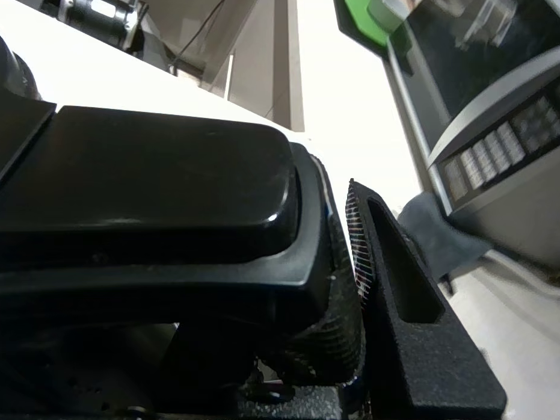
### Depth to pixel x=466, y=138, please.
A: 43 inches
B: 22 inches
B

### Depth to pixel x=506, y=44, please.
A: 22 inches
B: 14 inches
A

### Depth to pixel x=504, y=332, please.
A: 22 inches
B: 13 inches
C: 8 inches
A

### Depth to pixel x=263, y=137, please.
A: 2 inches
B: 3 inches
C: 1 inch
B

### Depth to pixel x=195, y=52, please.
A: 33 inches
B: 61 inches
B

